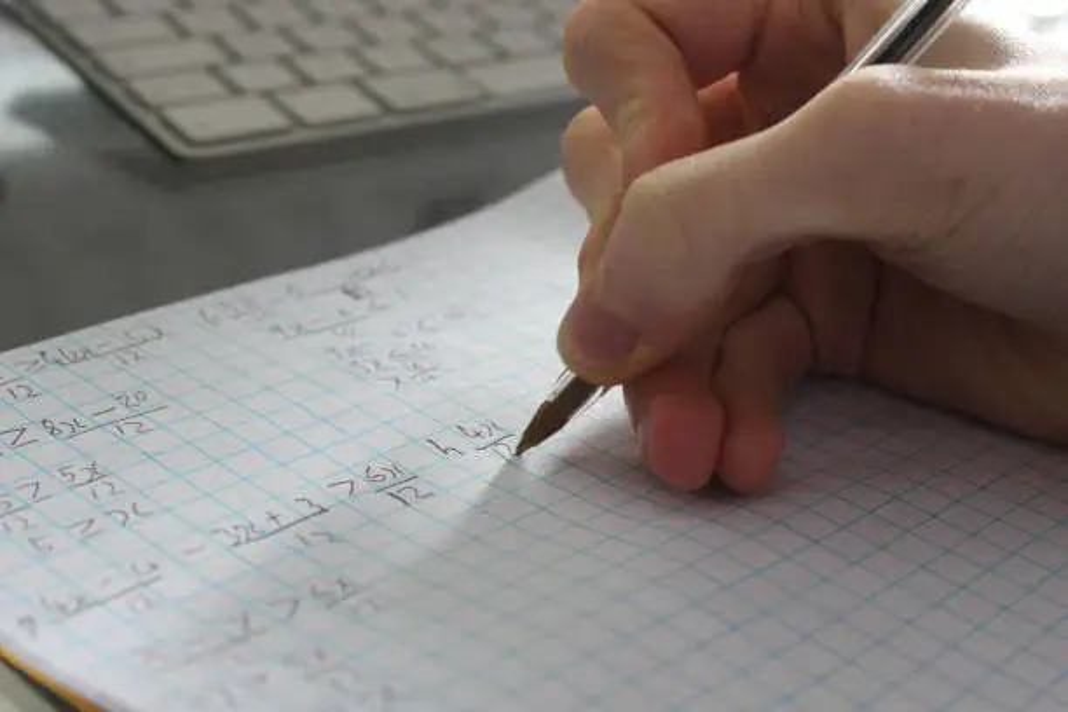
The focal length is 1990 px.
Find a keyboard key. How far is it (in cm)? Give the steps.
Pixel: (227, 119)
Edges: (170, 121), (288, 119)
Apparent size = √((288 − 170)² + (121 − 119)²) = 118 px
Actual size ≈ 1.8 cm
Depth = focal length × actual size / apparent size = 1990 × 1.8 / 118 = 30.4 cm
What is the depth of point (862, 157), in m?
0.205
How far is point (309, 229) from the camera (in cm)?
28.8
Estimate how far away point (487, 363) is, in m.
0.251
